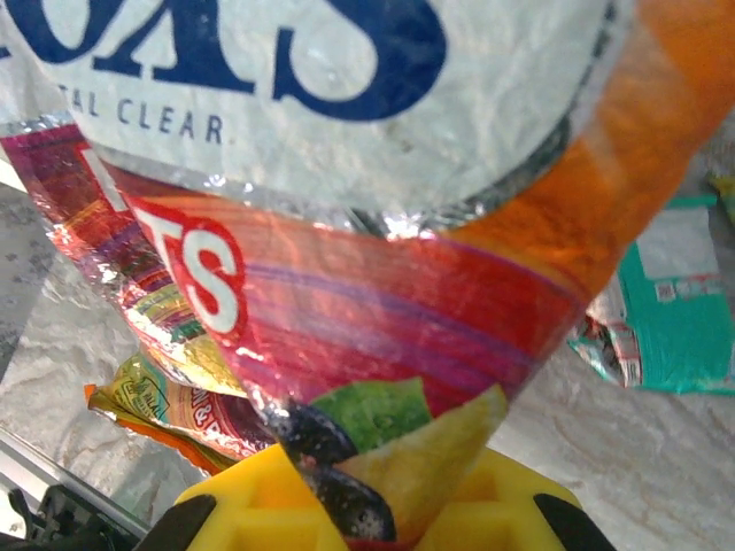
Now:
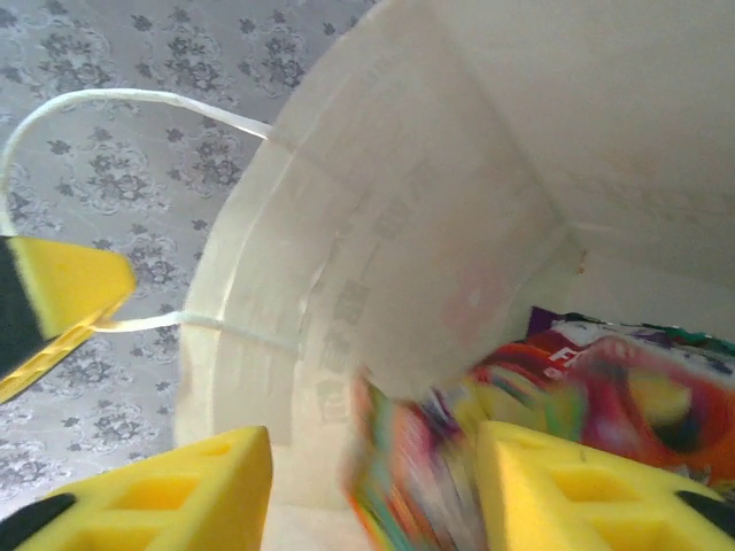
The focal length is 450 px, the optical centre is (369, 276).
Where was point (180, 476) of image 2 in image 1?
on the gripper
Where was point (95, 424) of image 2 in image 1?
out of view
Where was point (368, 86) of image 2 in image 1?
out of view
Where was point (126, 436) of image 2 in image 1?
out of view
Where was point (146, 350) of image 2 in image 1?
out of view
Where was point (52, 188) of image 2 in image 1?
out of view
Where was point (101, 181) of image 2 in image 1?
out of view
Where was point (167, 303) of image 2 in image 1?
out of view
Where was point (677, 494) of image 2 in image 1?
on the gripper
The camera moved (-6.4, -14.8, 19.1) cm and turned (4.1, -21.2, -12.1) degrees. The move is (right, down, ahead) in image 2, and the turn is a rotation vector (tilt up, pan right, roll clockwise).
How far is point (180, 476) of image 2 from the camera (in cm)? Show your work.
In image 1: it moves with the camera, so can't triangulate
Estimated depth: about 7.1 cm
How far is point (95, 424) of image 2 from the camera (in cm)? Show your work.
In image 1: out of view, so can't triangulate
Estimated depth: about 45.7 cm
